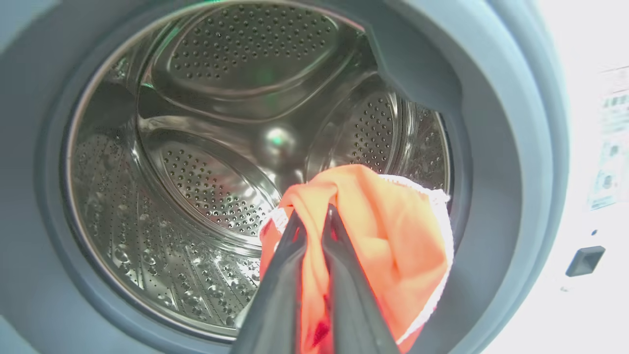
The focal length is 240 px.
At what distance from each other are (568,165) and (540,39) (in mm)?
73

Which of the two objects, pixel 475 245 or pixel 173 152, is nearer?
pixel 475 245

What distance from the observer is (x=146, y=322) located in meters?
0.229

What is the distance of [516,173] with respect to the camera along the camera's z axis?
122 mm

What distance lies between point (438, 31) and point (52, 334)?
0.927 feet

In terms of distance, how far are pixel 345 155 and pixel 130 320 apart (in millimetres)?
378

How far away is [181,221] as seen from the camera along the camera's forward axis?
0.474m

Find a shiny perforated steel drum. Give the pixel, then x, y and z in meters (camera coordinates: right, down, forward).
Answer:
(207, 191), at (-0.224, 0.003, 0.494)

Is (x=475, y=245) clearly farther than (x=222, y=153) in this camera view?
No

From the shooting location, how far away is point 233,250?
0.503m

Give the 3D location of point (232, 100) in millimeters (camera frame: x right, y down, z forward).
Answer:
(-142, -155, 408)

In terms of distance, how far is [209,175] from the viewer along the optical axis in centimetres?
48.3

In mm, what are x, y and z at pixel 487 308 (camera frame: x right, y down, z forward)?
(117, 80, 160)

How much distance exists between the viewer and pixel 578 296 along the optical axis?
170 millimetres

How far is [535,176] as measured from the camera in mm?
125

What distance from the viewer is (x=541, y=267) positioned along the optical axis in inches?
6.11

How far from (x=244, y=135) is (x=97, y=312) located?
33.1cm

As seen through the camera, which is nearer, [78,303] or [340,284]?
[340,284]
